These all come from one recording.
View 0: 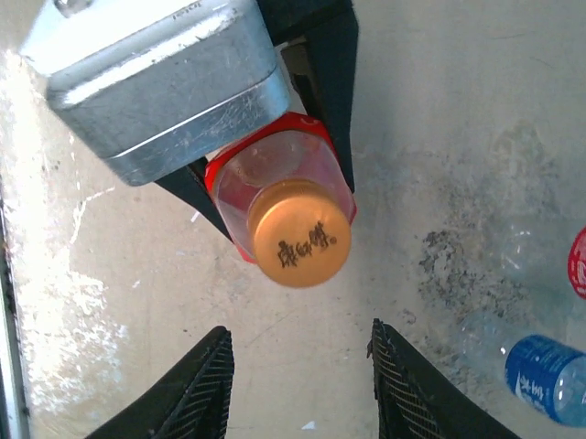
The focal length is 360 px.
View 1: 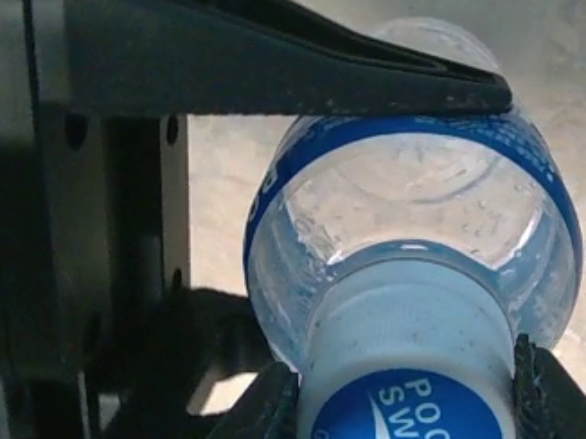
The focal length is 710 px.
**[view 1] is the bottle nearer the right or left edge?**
right

